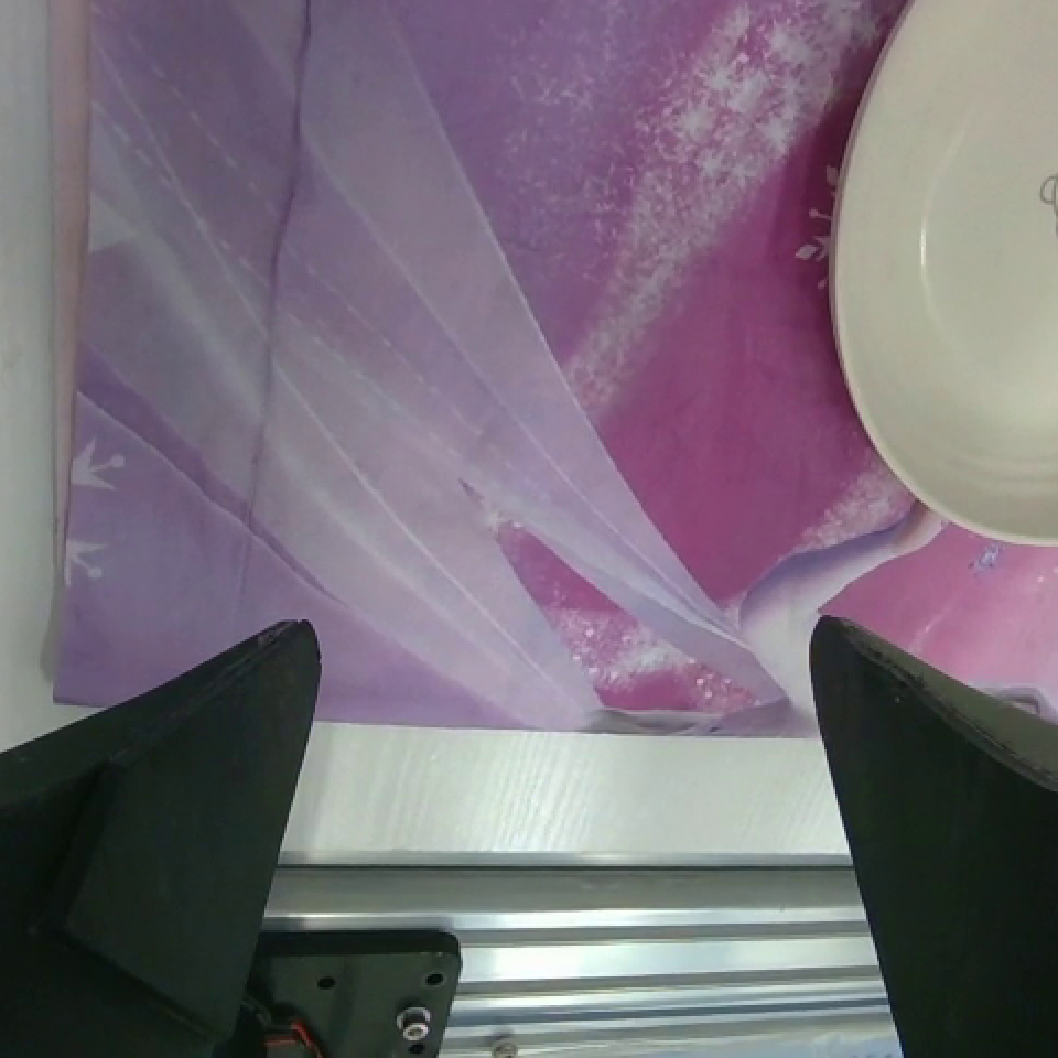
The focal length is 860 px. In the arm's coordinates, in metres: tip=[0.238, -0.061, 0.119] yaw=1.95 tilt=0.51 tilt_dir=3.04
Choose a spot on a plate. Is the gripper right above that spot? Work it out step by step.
Plate: at (1041, 243)
Going straight down, the gripper lands at: (472, 451)
Offset right in the image ≈ 0.168 m
Offset up in the image ≈ 0.051 m
Image right, in the arm's axes = (cos(yaw), sin(yaw)) = (cos(1.95), sin(1.95)) = (-0.370, 0.929)
Image up, in the arm's axes = (-sin(yaw), cos(yaw)) = (-0.929, -0.370)
Move = offset right * image right + offset up * image up = 0.168 * (-0.370, 0.929) + 0.051 * (-0.929, -0.370) = (-0.110, 0.137) m
New position = tip + move = (0.238, -0.061) + (-0.110, 0.137) = (0.128, 0.076) m
Length of the move = sqrt((-0.110)^2 + 0.137^2) = 0.176 m
Lined up (within 0.02 m)? 0.176 >= 0.02, so no
